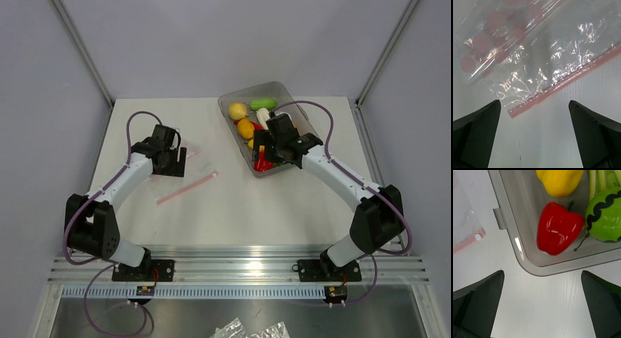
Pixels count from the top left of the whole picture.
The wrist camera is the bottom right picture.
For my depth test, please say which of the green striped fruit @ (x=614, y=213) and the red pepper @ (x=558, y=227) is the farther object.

the red pepper

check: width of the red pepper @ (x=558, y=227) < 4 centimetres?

no

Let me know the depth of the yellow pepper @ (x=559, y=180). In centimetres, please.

approximately 21.0 centimetres

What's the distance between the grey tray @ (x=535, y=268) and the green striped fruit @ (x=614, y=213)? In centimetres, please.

approximately 13.7 centimetres

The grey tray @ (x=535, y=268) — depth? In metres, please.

approximately 0.221 metres

